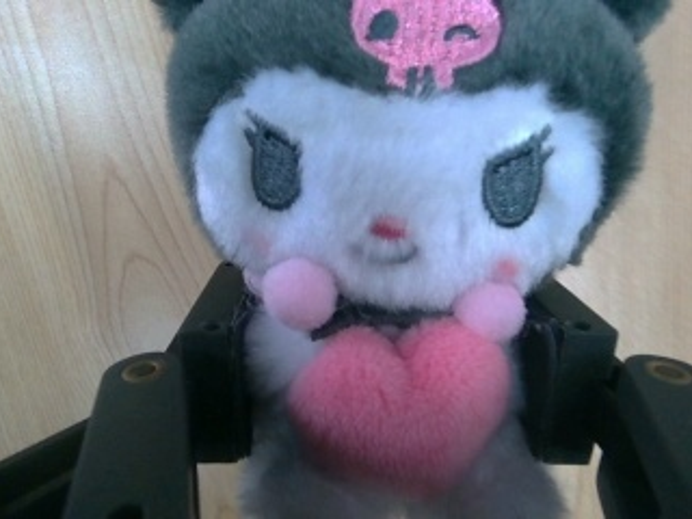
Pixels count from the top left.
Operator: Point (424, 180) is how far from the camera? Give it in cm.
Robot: About 6.7 cm
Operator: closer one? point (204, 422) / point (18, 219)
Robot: Point (204, 422)
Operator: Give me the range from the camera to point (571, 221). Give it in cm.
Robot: About 7.2 cm
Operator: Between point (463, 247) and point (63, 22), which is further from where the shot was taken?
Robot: Point (63, 22)
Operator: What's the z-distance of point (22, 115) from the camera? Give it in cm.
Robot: About 14.8 cm
